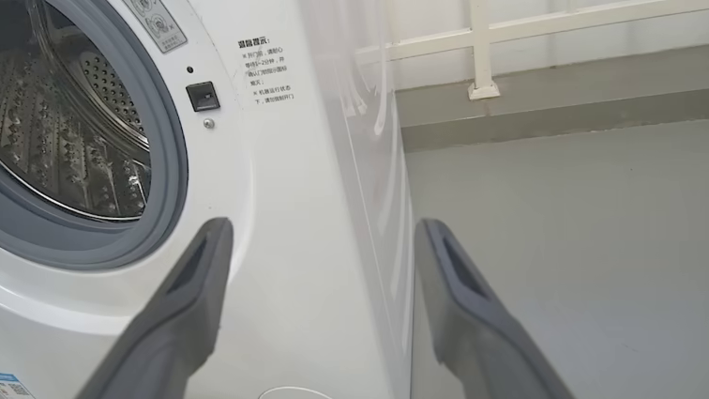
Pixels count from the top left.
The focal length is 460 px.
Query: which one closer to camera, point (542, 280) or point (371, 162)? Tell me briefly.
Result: Going with point (371, 162).
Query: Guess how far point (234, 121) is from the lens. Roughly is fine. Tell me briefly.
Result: Maybe 33cm.
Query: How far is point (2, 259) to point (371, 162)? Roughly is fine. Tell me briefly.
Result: Around 41cm, point to point.
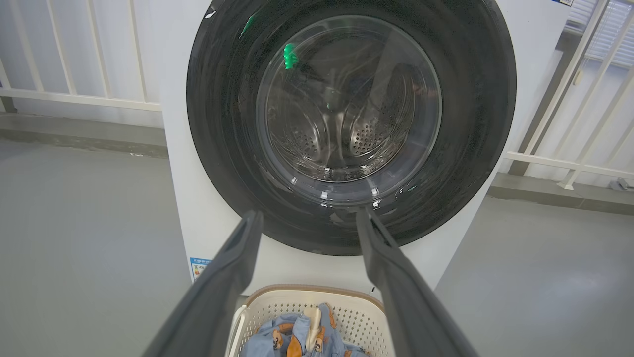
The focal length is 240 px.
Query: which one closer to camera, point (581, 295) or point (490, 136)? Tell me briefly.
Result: Going with point (490, 136).
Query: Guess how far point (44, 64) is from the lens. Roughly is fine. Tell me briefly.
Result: Maybe 105cm.
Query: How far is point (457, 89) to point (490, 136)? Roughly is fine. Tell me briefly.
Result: Around 8cm, point to point.
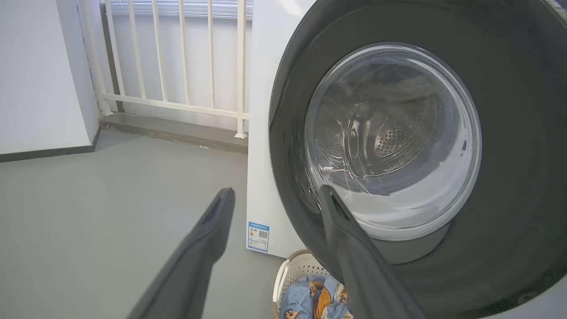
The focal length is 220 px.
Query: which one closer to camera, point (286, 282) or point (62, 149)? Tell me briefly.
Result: Going with point (286, 282).
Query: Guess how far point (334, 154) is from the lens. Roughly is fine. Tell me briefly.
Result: Maybe 53cm.
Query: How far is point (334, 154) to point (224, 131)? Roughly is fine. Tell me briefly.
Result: Around 111cm, point to point.
